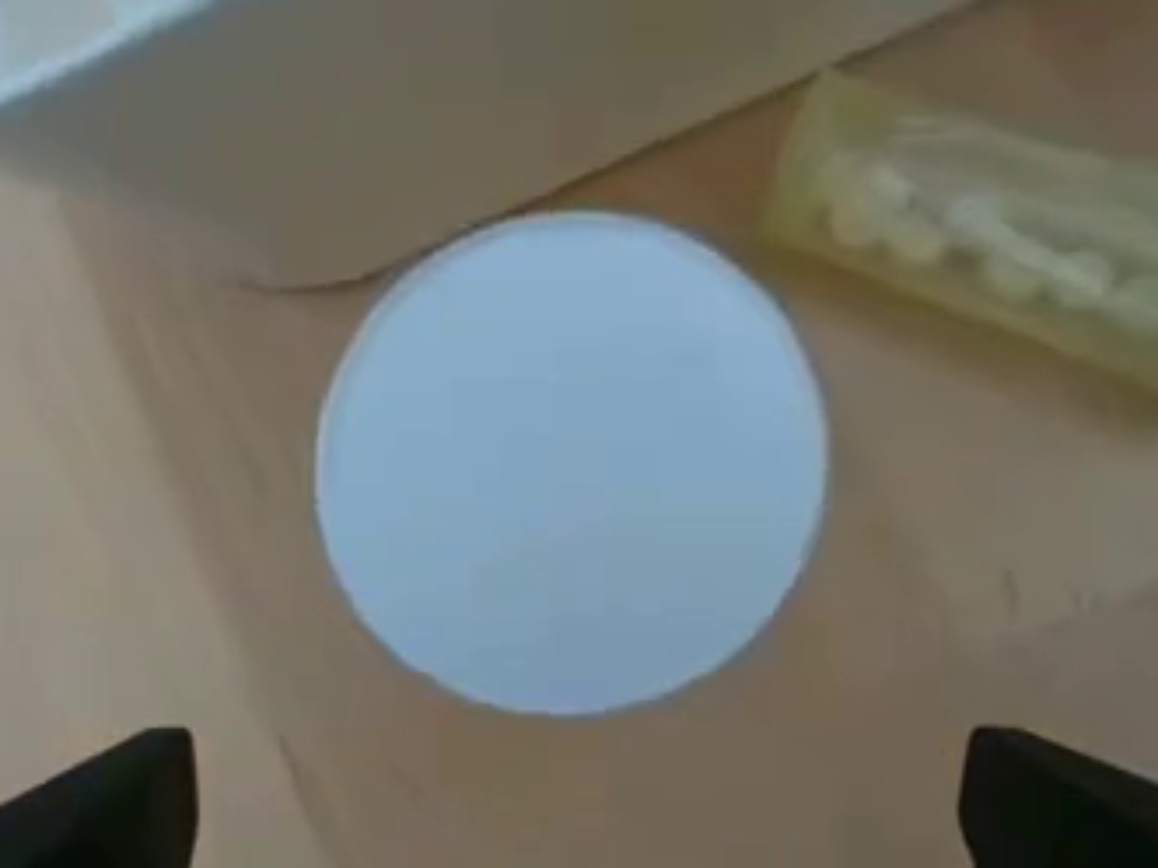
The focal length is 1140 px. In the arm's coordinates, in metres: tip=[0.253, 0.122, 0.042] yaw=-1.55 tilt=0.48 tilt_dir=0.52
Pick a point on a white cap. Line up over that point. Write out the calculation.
White cap: at (572, 456)
Spot straight below the gripper: (656, 726)
Error right in the image: about 0.000 m
Error up in the image: about 0.028 m
Image right, in the arm's axes = (cos(yaw), sin(yaw)) = (cos(-1.55), sin(-1.55)) = (0.021, -1.000)
Image up, in the arm's axes = (-sin(yaw), cos(yaw)) = (1.000, 0.021)
Move = error right * image right + error up * image up = 0.000 * (0.021, -1.000) + 0.028 * (1.000, 0.021) = (0.028, 0.001) m
Goal = tip + move = (0.253, 0.122) + (0.028, 0.001) = (0.281, 0.123) m
Length of the move = sqrt(0.028^2 + 0.001^2) = 0.028 m
Already lined up (within 0.02 m)? 0.028 >= 0.02, so no
